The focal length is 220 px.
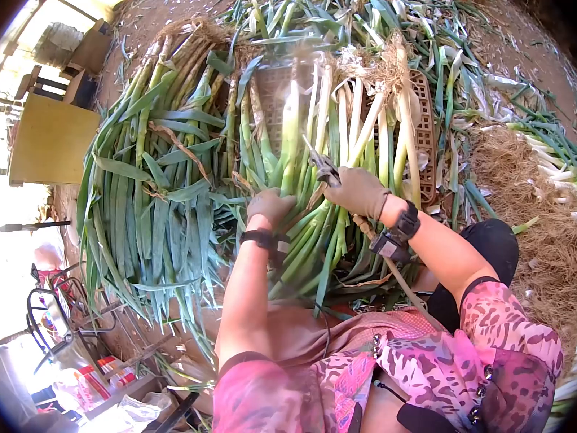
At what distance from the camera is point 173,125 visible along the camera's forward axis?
0.483 metres

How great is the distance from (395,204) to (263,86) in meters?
0.520

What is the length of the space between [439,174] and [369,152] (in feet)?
1.417

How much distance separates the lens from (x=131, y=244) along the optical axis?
48.9 cm

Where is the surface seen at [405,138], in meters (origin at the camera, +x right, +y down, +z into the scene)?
(0.253, -0.170, 0.412)

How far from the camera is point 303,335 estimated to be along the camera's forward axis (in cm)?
40.7

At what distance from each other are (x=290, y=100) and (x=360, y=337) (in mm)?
591

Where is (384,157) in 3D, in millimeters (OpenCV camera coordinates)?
(223, -139, 472)

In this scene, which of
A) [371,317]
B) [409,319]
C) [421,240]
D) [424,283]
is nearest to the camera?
[421,240]

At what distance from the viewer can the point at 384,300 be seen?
0.729 meters

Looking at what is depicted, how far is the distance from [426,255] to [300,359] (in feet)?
0.972

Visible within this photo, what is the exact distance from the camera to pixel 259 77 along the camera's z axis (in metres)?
0.587

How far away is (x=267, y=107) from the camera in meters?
0.590

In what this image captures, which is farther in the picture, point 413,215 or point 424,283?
point 424,283

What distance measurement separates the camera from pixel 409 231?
0.302 m

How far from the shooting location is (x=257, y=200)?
1.515ft

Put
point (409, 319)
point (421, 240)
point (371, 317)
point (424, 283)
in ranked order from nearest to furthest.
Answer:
point (421, 240), point (409, 319), point (371, 317), point (424, 283)

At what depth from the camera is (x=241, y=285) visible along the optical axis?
1.089ft

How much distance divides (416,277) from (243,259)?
569 millimetres

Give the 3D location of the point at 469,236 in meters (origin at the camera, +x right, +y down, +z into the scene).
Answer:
(0.395, 0.043, 0.362)

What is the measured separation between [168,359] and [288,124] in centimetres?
147.0

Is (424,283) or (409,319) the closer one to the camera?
(409,319)

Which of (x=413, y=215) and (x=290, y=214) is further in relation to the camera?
(x=290, y=214)
